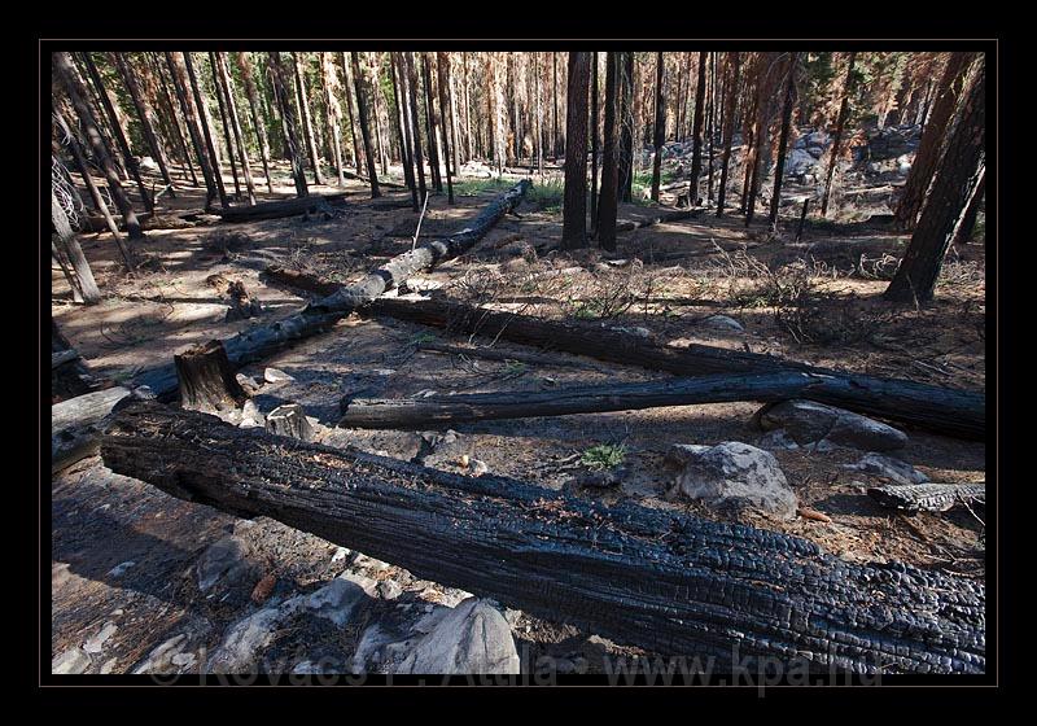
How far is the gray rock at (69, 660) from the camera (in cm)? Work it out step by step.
Edges: (52, 661), (91, 660)
True size ≈ 20.0 cm
Size in the image = √((91 − 52)² + (661 − 660)²) = 39 px
Focal length ≈ 460 px
Distance from the camera = focal length × true size ÷ size in the image = 460 × 20.0 ÷ 39 = 235.9 cm
